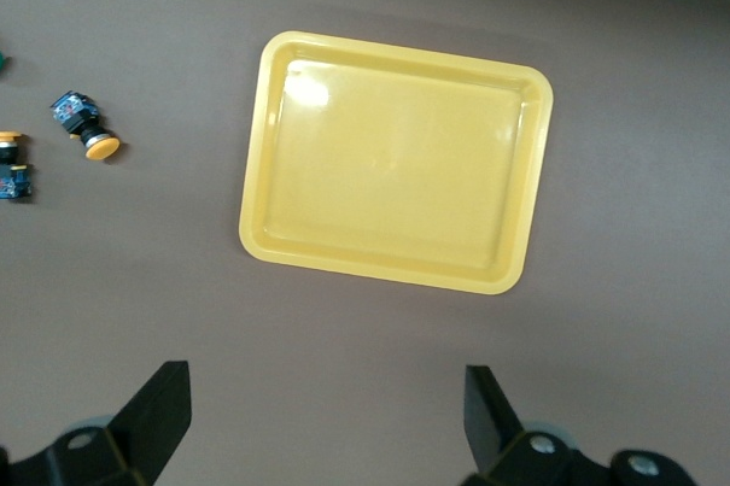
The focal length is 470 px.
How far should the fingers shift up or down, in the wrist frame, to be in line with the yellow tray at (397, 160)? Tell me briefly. Offset is 0.064 m up.
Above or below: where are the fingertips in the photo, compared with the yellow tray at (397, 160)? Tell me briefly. In the photo, the fingertips are below the yellow tray at (397, 160).
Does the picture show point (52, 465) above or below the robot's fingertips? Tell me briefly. Point (52, 465) appears below the robot's fingertips in the picture.
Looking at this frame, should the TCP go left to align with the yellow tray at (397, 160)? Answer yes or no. No.
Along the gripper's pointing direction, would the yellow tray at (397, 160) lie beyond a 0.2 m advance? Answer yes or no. Yes.
